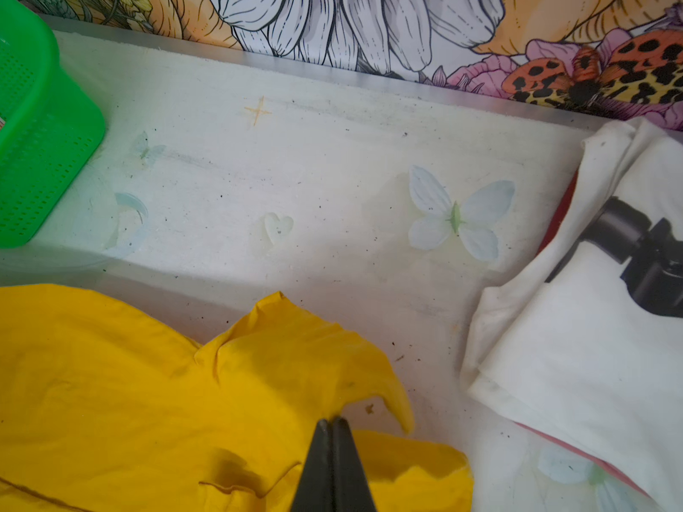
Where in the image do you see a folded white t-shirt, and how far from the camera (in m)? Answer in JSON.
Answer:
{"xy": [595, 363], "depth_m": 0.221}

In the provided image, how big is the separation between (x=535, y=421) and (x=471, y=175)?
219 mm

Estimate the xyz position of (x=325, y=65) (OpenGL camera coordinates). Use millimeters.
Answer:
(-21, 220, -368)

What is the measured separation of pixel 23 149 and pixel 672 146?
57.0cm

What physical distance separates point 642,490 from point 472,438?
11.3cm

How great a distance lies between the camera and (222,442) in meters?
0.279

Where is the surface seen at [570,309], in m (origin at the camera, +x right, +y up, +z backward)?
(0.177, -0.039, -0.226)

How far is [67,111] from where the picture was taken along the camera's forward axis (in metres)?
0.302

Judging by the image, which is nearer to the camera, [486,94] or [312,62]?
[486,94]

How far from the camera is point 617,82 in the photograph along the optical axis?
0.286 m

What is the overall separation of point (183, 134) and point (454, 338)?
376mm

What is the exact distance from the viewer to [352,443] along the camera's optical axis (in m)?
0.078

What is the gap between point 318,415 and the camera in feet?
0.381

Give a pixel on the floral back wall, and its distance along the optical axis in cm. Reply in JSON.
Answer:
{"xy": [373, 35], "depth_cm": 31.5}

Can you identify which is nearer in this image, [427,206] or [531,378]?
[531,378]

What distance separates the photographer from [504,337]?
0.237 meters

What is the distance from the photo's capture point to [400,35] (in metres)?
0.307

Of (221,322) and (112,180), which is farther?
(112,180)

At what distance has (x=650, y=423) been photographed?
0.211m
